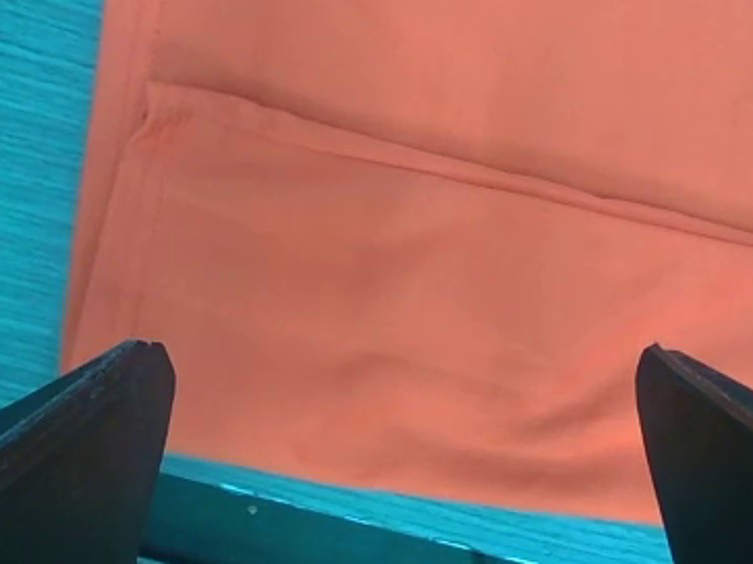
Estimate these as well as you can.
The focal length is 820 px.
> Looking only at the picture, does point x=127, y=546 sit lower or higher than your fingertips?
lower
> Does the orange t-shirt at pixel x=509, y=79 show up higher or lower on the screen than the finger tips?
higher
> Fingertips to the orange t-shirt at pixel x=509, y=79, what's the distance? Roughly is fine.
approx. 14 centimetres
